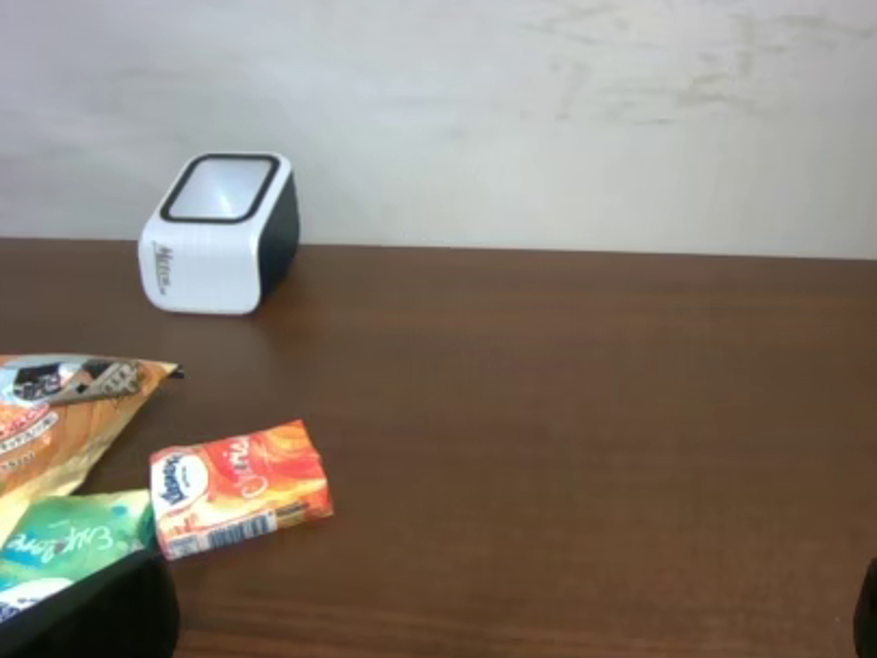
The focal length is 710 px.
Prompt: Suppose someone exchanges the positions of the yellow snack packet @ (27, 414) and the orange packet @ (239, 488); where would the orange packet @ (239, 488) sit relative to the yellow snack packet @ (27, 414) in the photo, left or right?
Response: left

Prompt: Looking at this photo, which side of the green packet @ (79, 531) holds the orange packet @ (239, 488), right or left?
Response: right

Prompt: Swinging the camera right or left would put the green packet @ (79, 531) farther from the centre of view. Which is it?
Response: right

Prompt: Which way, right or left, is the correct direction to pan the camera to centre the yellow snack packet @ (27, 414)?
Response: left

